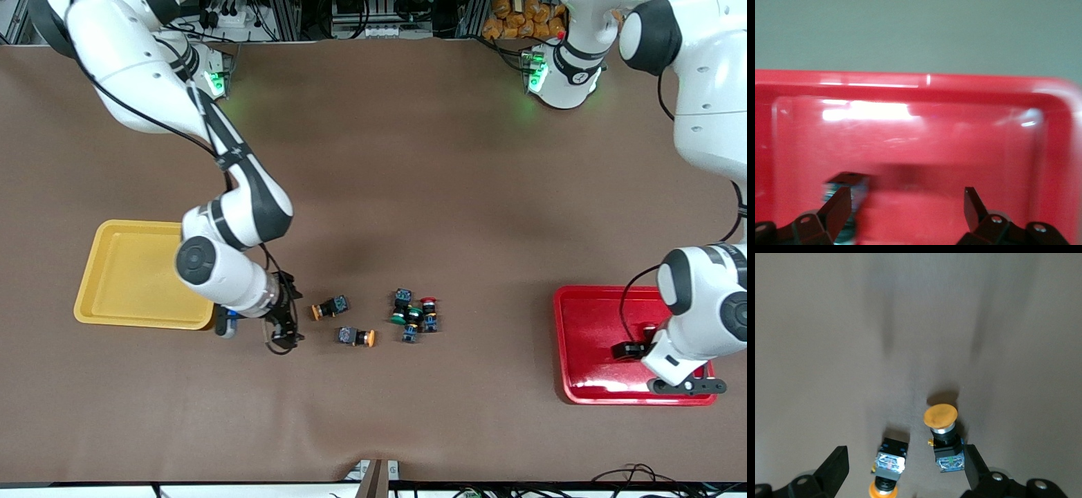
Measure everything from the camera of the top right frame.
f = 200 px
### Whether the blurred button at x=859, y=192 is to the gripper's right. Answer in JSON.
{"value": false}

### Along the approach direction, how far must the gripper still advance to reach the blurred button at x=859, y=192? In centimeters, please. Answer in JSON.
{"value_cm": 3.2}

